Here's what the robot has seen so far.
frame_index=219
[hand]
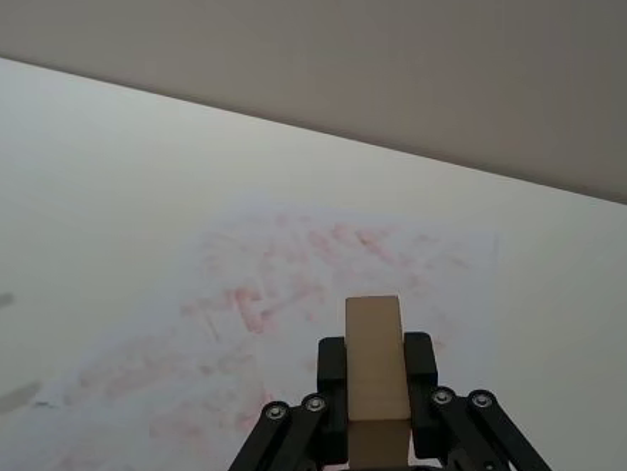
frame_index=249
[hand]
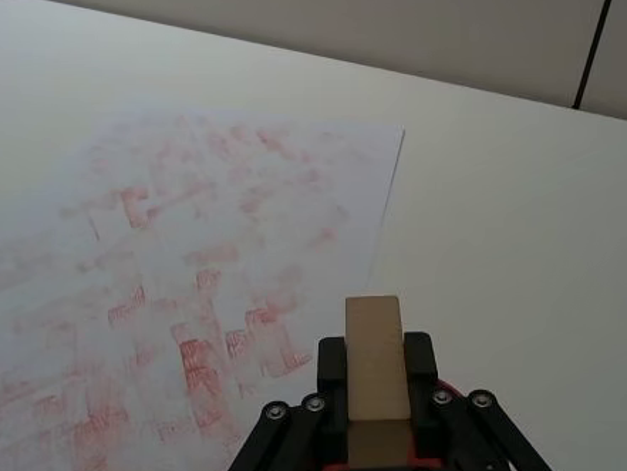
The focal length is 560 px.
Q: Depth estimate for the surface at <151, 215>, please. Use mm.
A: ~318 mm
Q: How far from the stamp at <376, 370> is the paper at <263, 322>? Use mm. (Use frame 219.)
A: ~174 mm
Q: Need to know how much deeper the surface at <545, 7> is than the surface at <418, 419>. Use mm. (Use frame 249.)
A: ~225 mm
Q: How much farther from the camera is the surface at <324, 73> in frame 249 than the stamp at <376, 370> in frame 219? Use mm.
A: 282 mm
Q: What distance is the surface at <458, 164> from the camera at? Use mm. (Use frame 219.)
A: ~478 mm
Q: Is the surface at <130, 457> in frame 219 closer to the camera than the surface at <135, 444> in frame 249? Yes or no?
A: no
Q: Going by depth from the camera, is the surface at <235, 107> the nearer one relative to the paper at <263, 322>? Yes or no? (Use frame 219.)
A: no
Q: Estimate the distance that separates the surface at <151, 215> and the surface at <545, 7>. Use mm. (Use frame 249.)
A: ~297 mm
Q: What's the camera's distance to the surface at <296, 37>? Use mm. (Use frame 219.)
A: ~495 mm
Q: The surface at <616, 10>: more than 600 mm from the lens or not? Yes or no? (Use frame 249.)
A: no
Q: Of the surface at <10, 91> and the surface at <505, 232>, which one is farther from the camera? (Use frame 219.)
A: the surface at <10, 91>
